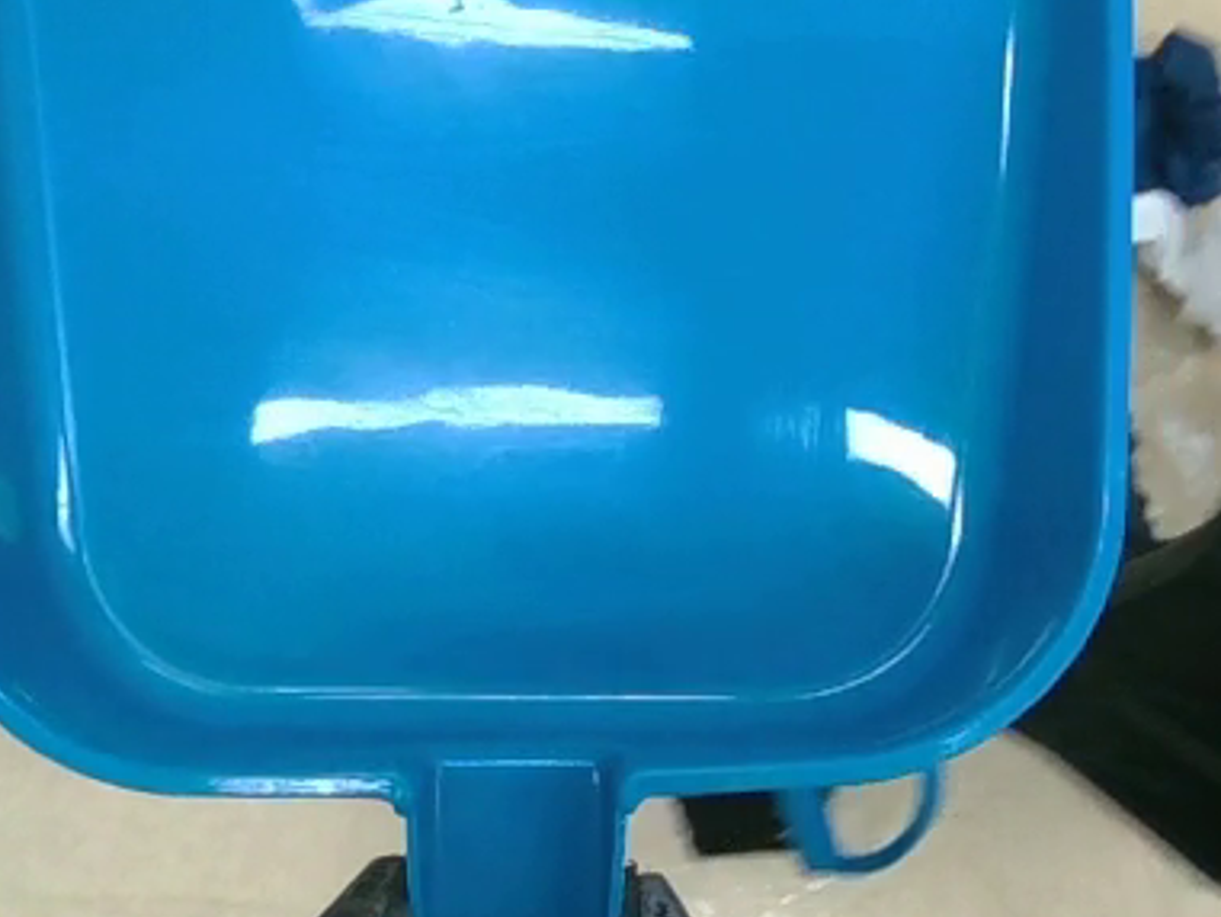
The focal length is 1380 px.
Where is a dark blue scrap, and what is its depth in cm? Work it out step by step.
Pixel: (1180, 75)
Endpoints: (1185, 33), (1185, 203)
Size in pixels = 203 - 33 = 170 px
Real size ≈ 4.7 cm
Distance = focal length * real size / size in pixels = 1380 * 4.7 / 170 = 38.2 cm
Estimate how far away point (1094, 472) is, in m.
0.133
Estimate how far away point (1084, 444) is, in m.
0.135
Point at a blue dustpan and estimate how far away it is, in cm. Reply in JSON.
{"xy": [520, 235], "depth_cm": 14.2}
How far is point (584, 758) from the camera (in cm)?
13.1
